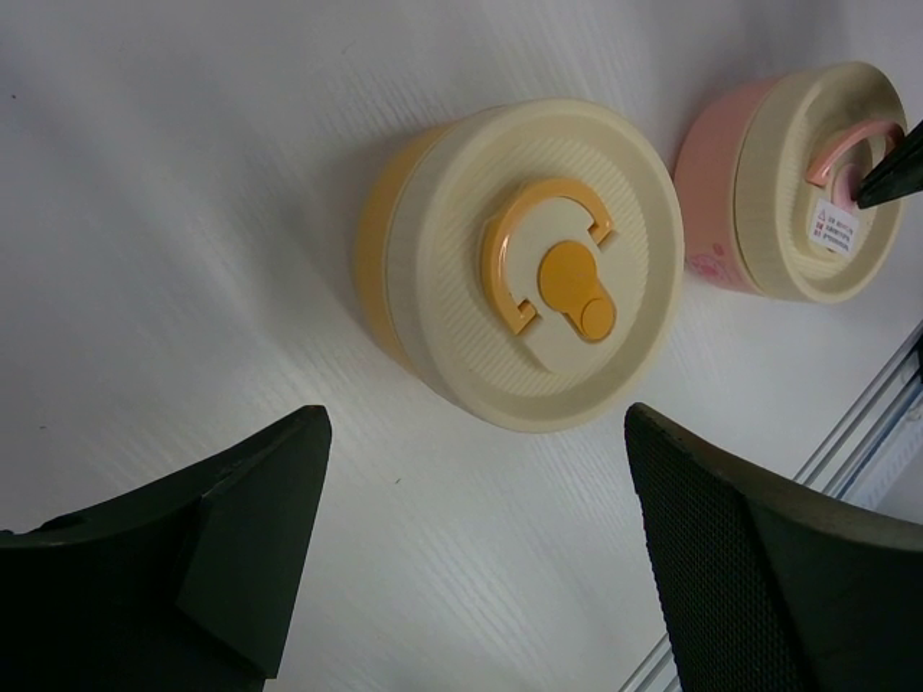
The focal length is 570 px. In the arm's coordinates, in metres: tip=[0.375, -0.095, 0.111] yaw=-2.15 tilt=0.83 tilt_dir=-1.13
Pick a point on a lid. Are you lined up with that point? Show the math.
Lid: pixel (537, 237)
Where the gripper would land, going straight down: (358, 355)
Offset right in the image ≈ 0.042 m
Offset up in the image ≈ 0.048 m
Image right, in the arm's axes = (cos(yaw), sin(yaw)) = (cos(-2.15), sin(-2.15)) = (-0.547, -0.837)
Image up, in the arm's axes = (-sin(yaw), cos(yaw)) = (0.837, -0.547)
Move = offset right · image right + offset up · image up = 0.042 · (-0.547, -0.837) + 0.048 · (0.837, -0.547) = (0.017, -0.061) m
Target = tip + move = (0.375, -0.095) + (0.017, -0.061) = (0.392, -0.156) m
Length of the move = √(0.017² + (-0.061)²) = 0.063 m
Lined up (within 0.02 m)? 0.063 ≥ 0.02, so no
